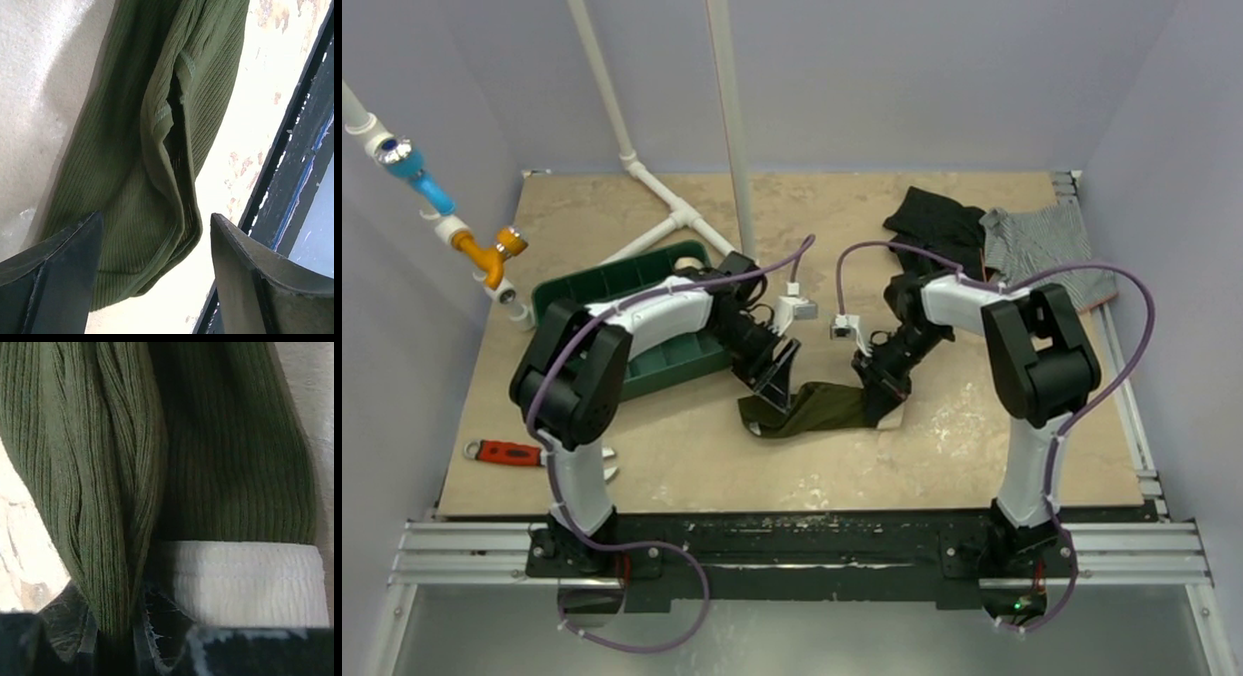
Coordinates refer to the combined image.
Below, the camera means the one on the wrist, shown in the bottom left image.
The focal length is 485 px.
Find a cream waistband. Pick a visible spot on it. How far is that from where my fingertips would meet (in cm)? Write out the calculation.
Where the fingertips would meet: at (118, 566), depth ≈ 14.6 cm
Cream waistband: at (246, 580), depth ≈ 11.2 cm
Ahead = object depth - fingertip depth = 11.2 - 14.6 = -3.4 cm
Right of the fingertips ≈ 3.0 cm
Down from the fingertips ≈ -0.5 cm
Distance = sqrt(ahead^2 + right^2 + down^2) = sqrt((-3.4)^2 + 3.0^2 + (-0.5)^2) = 4.6 cm
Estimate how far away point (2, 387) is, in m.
0.130
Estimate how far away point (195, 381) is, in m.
0.122
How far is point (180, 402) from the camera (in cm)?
12.3
